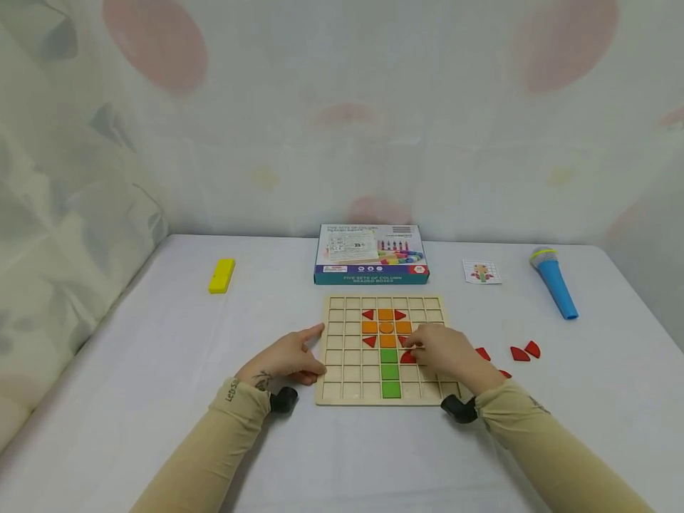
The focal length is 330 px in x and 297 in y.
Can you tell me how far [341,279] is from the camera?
660 mm

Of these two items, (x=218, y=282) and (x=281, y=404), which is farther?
(x=218, y=282)

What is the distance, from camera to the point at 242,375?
0.444m

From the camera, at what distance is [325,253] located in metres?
0.697

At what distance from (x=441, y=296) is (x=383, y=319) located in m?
0.131

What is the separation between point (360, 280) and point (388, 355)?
0.577 ft

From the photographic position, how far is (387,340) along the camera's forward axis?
0.567 meters

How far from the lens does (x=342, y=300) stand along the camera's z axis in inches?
24.95

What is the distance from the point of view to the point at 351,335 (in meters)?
0.580

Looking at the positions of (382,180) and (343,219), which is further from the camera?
(343,219)

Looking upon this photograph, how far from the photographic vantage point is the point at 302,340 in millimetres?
524

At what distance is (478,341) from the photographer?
0.567m

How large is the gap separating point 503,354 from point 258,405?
15.56 inches

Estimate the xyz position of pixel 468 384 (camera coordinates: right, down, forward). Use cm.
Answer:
(16.3, 18.3, 42.2)

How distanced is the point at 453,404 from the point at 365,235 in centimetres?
41.6

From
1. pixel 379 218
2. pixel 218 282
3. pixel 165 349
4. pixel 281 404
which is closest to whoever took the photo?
pixel 281 404

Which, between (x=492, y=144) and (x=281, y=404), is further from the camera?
(x=492, y=144)

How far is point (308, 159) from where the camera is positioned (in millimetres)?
674

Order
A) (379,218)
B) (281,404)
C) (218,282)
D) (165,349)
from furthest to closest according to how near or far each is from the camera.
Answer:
(379,218), (218,282), (165,349), (281,404)

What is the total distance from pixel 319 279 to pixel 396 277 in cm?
15.3

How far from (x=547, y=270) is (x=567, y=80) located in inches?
15.00

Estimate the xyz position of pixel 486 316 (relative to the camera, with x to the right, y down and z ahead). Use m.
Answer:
(0.269, 0.123, 0.604)

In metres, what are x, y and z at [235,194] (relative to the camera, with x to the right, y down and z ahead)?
(-0.232, -0.150, 0.744)
